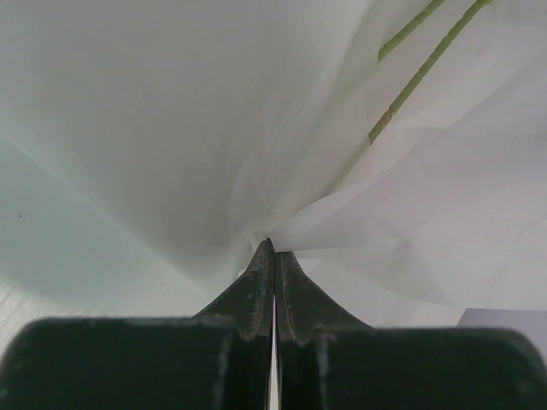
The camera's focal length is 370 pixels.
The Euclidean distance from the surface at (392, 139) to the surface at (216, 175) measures 120 millimeters.
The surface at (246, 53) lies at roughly 145 millimeters from the camera.
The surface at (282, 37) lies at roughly 154 millimeters from the camera.
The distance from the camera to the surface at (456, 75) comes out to 233 millimeters.
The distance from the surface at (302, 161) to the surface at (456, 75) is 128 millimeters.
